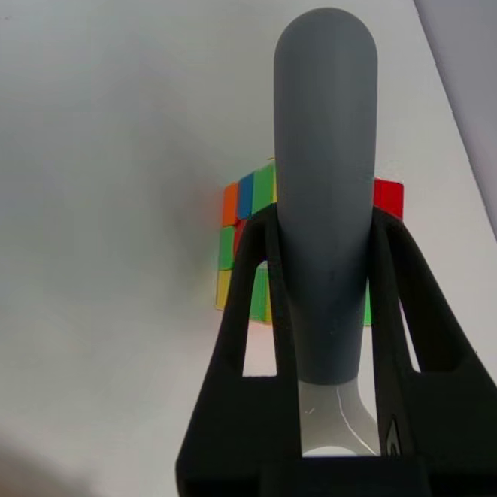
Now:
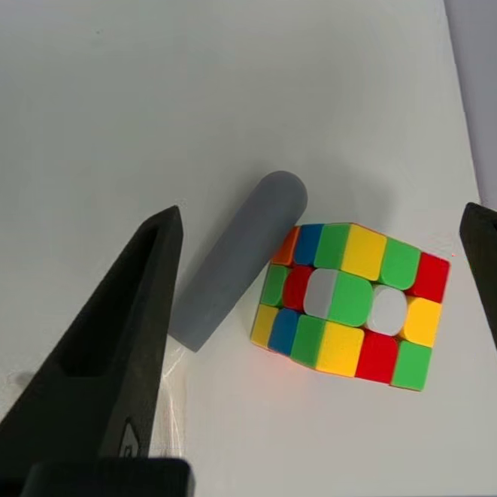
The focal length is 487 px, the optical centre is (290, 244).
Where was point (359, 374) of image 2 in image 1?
hidden
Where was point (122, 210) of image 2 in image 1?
[58, 189]
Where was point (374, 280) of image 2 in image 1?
hidden
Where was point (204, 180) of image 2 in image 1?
[141, 151]
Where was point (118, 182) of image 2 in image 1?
[50, 162]
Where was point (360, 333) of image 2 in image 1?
hidden
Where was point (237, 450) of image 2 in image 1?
hidden
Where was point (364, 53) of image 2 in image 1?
[295, 6]
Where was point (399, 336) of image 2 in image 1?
hidden
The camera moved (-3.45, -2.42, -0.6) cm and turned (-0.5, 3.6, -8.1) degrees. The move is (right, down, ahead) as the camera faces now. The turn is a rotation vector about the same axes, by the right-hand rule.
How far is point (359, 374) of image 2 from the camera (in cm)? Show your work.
Match in image 1: hidden, so can't triangulate
Estimated depth: about 18.5 cm
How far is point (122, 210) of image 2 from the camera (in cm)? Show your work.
Match in image 1: (58, 189)
Lens distortion: small
Corrected for the turn = (58, 189) rotated by (0.5, -3.6, 8.1) degrees = (30, 147)
Shift in x = 30 - 122 = -92 px
Pixels from centre = 30 - 290 = -260 px
Depth = (focal length * move right - pixels from centre * move ahead) / shift = (487 * (-3.45) - (-260) * (-0.6)) / (-92) = (-1680.15 - 156) / (-92) = -1836.15 / (-92) = 20.0 cm
